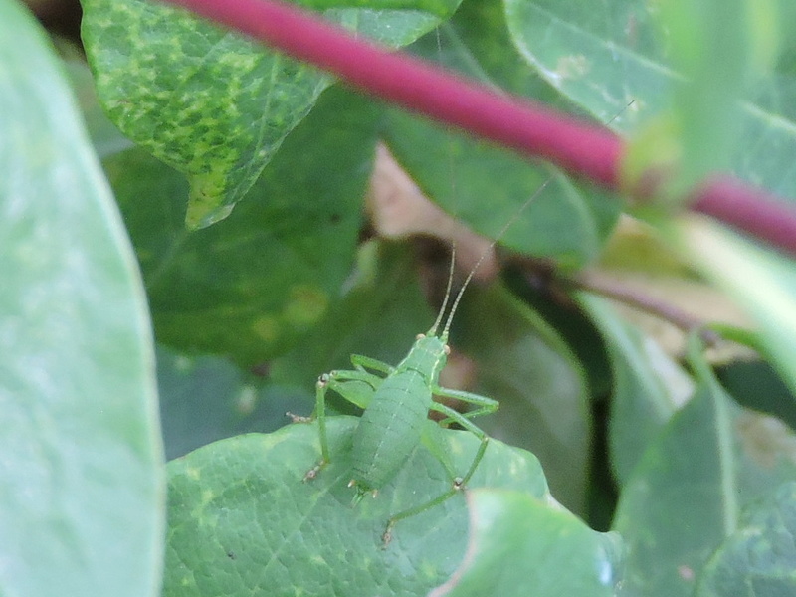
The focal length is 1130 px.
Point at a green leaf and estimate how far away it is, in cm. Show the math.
Location: (258, 241)
Edge pixels: (154, 318), (373, 143)
Size in pixels = sqrt((373 - 154)^2 + (318 - 143)^2) = 280 px
Actual size ≈ 2.2 cm
Distance = focal length * actual size / size in pixels = 1130 * 2.2 / 280 = 8.9 cm
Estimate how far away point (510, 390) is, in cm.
10.3
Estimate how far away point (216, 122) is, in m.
0.069
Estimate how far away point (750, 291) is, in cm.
4.7
